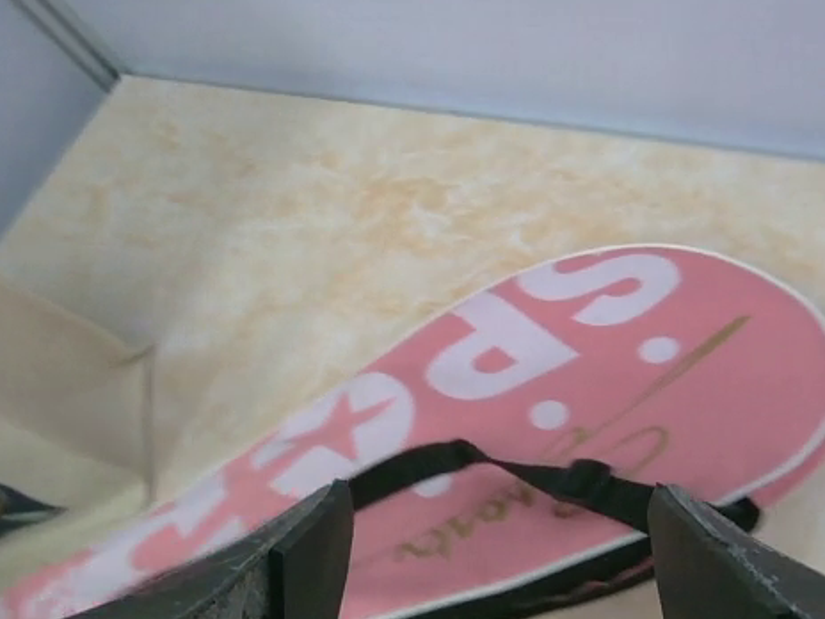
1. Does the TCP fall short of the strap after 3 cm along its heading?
yes
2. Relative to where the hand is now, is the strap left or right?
right
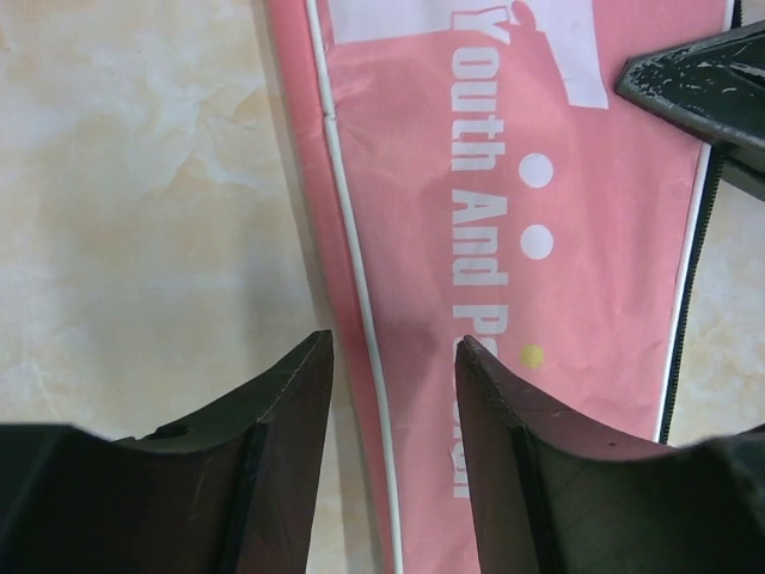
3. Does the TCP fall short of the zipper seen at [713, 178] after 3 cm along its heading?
yes
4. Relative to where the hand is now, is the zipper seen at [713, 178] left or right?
right
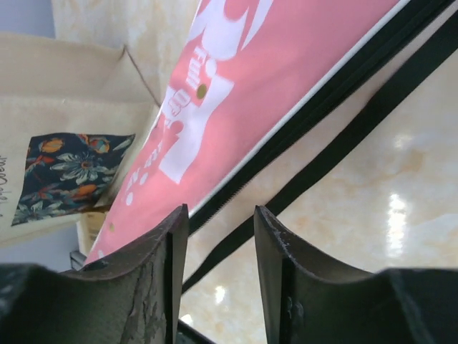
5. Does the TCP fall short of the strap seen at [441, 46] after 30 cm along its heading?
no
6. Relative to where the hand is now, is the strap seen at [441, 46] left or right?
right
